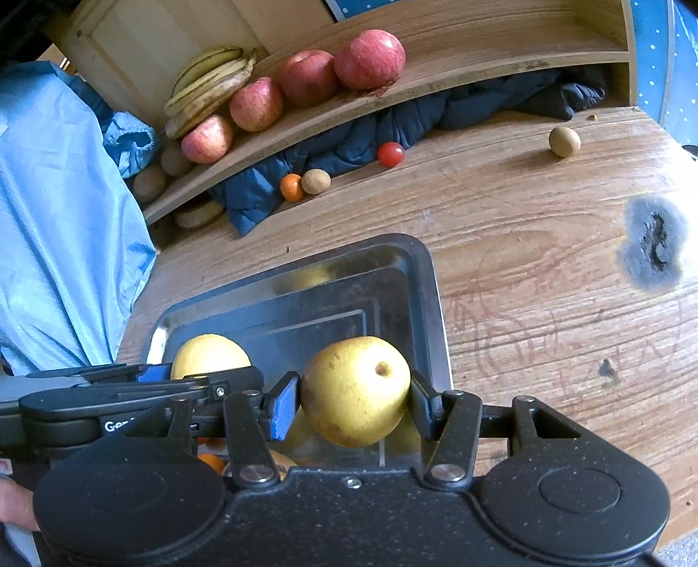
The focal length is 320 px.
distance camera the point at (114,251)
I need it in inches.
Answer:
about 14in
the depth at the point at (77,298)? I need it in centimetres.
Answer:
about 31cm
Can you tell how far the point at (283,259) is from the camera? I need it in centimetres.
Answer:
about 30cm
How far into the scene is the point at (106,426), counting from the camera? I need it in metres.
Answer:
about 0.10m
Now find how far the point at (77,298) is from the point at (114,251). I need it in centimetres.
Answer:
about 8cm
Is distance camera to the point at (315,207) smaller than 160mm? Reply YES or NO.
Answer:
NO
